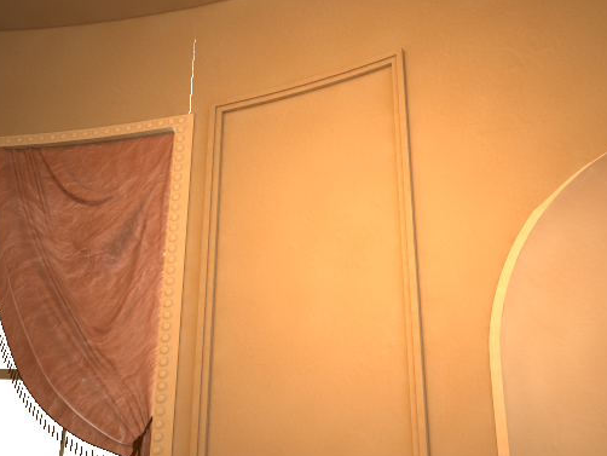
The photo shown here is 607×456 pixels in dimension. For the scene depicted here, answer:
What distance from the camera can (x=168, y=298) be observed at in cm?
333

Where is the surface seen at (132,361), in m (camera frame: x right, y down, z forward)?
(-0.51, 0.40, 3.28)

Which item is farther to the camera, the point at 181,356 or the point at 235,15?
the point at 235,15

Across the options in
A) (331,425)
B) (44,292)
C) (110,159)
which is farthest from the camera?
(110,159)

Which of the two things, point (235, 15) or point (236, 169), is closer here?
point (236, 169)

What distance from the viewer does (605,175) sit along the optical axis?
9.36 feet

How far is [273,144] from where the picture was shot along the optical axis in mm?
3498

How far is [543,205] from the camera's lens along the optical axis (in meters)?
2.86

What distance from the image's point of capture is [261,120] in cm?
357

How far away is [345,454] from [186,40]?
1.72m

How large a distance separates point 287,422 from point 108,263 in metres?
0.85

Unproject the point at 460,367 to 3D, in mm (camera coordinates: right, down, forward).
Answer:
(411, 365, 2794)

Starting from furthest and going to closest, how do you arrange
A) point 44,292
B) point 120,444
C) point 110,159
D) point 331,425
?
point 110,159
point 44,292
point 120,444
point 331,425

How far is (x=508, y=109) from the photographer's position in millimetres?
3078

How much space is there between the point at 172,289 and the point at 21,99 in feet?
3.41

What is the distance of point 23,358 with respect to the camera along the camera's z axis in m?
3.37

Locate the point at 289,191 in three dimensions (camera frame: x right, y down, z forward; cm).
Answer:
(-4, -11, 337)

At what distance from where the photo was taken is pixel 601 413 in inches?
111

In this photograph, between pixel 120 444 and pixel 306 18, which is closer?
pixel 120 444

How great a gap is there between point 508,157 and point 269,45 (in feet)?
3.60

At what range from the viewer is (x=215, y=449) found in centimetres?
302

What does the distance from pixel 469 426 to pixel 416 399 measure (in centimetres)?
17

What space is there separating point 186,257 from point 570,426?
1301 millimetres
